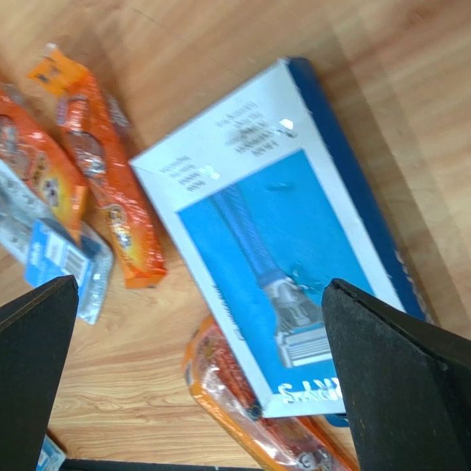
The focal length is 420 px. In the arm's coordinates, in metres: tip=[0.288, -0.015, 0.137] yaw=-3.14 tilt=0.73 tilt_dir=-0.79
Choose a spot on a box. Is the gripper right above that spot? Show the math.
Box: at (252, 177)
Where the gripper would land: (291, 210)
Offset right in the image: about -0.023 m
Offset up in the image: about 0.015 m
Image right, in the arm's axes = (cos(yaw), sin(yaw)) = (cos(-3.14), sin(-3.14)) = (-1.000, -0.002)
Image up, in the arm's axes = (-sin(yaw), cos(yaw)) = (0.002, -1.000)
Move = offset right * image right + offset up * image up = -0.023 * (-1.000, -0.002) + 0.015 * (0.002, -1.000) = (0.023, -0.015) m
Goal = tip + move = (0.288, -0.015) + (0.023, -0.015) = (0.311, -0.030) m
Length of the move = sqrt(0.023^2 + (-0.015)^2) = 0.027 m
Lined up (within 0.02 m)? 0.027 >= 0.02, so no
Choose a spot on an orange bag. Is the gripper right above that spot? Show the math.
Orange bag: at (89, 112)
Where the gripper would land: (291, 210)
Offset right in the image: about -0.148 m
Offset up in the image: about 0.042 m
Image right, in the arm's axes = (cos(yaw), sin(yaw)) = (cos(-3.14), sin(-3.14)) = (-1.000, -0.002)
Image up, in the arm's axes = (-sin(yaw), cos(yaw)) = (0.002, -1.000)
Move = offset right * image right + offset up * image up = -0.148 * (-1.000, -0.002) + 0.042 * (0.002, -1.000) = (0.148, -0.042) m
Goal = tip + move = (0.288, -0.015) + (0.148, -0.042) = (0.436, -0.057) m
Length of the move = sqrt(0.148^2 + (-0.042)^2) = 0.154 m
Lined up (within 0.02 m)? 0.154 >= 0.02, so no
